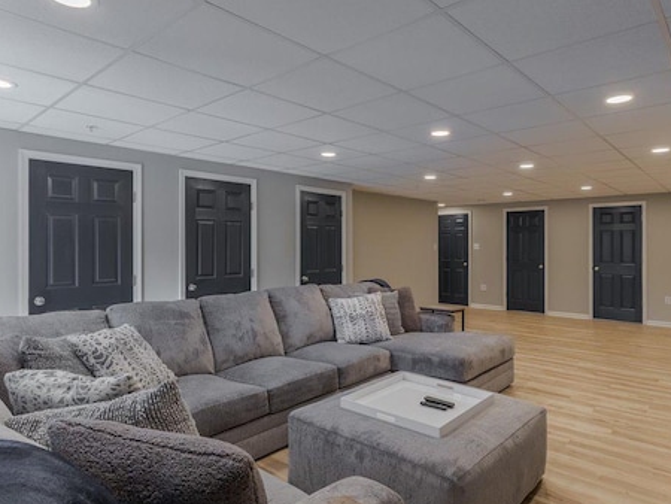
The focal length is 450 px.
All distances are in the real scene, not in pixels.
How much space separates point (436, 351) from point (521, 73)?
88.4 inches

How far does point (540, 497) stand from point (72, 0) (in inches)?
123

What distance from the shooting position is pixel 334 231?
6464 mm

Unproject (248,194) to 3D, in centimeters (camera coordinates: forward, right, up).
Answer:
(550, -104, 71)

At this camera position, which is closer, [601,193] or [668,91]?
[668,91]

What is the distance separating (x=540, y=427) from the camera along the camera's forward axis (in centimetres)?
233

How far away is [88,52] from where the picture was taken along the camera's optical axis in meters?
2.24

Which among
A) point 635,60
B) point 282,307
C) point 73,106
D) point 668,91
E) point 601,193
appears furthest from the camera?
point 601,193

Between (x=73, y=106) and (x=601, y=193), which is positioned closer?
(x=73, y=106)

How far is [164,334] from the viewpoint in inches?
119

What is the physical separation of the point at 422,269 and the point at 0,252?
658 centimetres

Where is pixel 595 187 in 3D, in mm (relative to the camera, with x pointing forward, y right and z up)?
(6455, 3962, 990)

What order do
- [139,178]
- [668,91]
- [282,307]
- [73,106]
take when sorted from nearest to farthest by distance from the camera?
1. [668,91]
2. [73,106]
3. [282,307]
4. [139,178]

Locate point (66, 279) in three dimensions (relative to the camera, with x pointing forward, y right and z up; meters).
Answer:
(4.16, -2.37, -0.24)

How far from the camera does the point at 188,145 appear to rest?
4302mm

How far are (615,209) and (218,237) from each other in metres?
6.80

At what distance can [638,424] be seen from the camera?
3207mm

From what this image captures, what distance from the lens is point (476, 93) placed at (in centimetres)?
259

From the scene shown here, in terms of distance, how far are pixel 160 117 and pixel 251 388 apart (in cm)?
207

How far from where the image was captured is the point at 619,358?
5114 mm

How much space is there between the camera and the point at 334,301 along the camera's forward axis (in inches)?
164

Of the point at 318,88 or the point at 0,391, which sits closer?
the point at 0,391

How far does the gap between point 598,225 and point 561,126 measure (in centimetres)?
557
